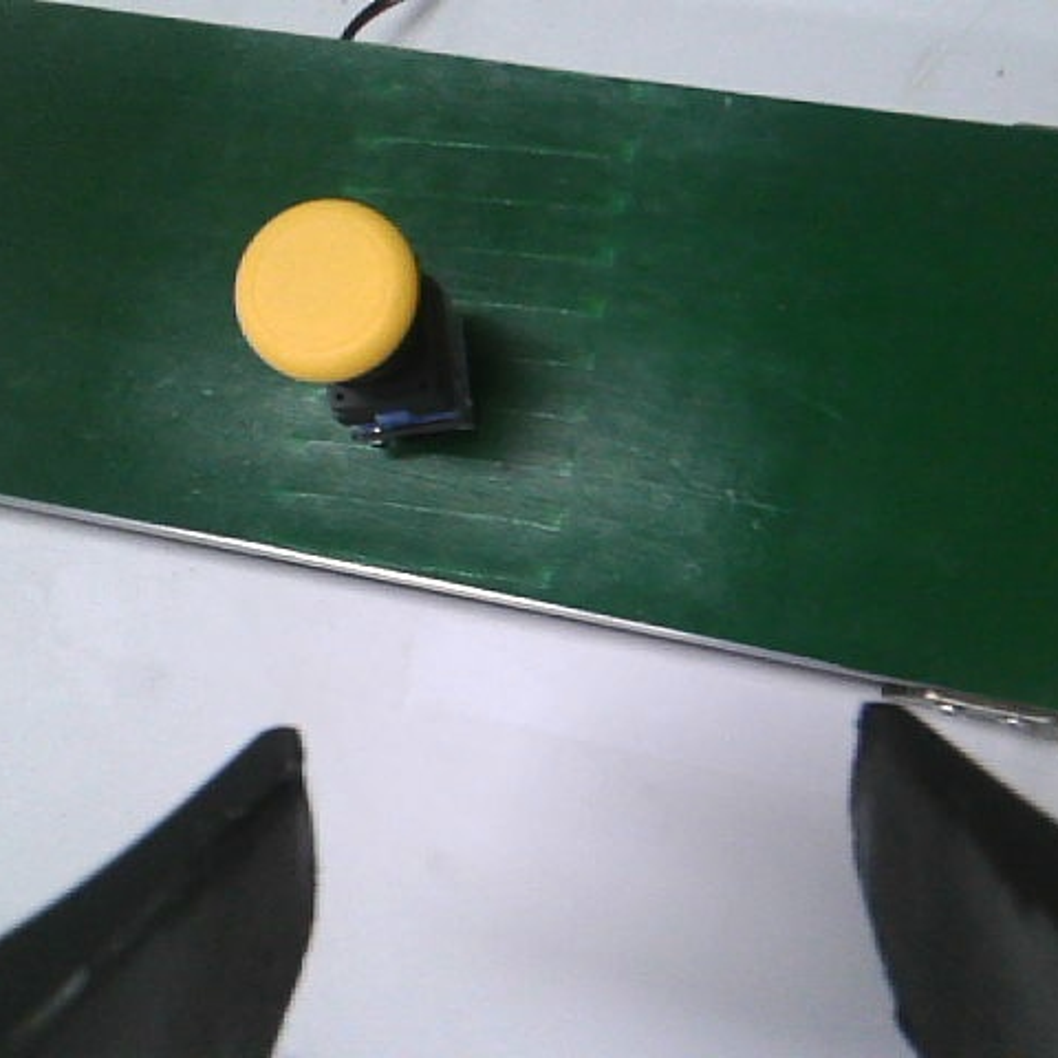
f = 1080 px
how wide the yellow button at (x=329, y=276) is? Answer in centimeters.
3.8 centimeters
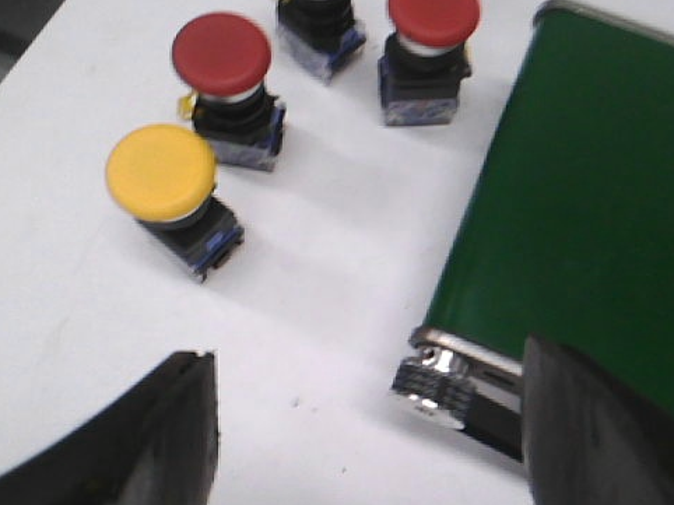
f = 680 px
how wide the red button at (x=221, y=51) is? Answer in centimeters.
3.7 centimeters
